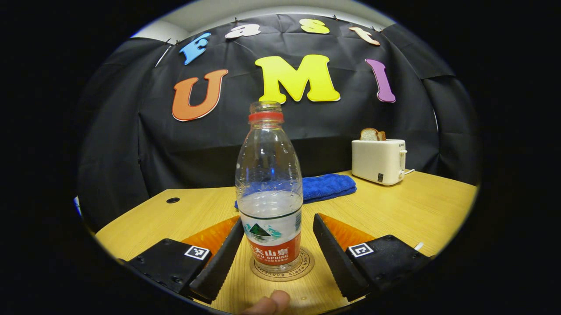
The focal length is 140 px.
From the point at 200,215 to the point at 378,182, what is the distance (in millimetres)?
506

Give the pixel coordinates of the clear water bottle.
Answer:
[268, 193]

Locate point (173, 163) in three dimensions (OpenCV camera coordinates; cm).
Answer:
(-46.2, 1.4, 47.7)

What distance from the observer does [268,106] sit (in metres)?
0.106

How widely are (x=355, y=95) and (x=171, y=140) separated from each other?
830 millimetres

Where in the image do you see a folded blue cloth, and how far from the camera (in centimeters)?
(326,185), 33.9 centimeters

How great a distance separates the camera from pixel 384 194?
0.938 ft

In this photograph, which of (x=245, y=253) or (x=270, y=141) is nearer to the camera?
(x=270, y=141)

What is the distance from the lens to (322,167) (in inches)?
20.52

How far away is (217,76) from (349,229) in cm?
69.7

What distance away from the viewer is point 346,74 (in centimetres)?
48.0

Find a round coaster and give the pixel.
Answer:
(303, 268)

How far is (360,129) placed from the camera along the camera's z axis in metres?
0.510

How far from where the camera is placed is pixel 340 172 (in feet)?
1.757

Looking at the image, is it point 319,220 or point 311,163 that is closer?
point 319,220

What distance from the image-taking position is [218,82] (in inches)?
18.40

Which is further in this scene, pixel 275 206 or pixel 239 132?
pixel 239 132

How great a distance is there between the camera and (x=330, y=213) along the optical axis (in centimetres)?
25.8

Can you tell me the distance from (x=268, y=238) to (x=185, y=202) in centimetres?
38.0

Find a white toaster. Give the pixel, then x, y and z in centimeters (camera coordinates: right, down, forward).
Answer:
[379, 161], at (29.4, 0.2, 34.0)

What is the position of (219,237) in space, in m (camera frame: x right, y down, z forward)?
(-0.052, 0.075, 0.094)
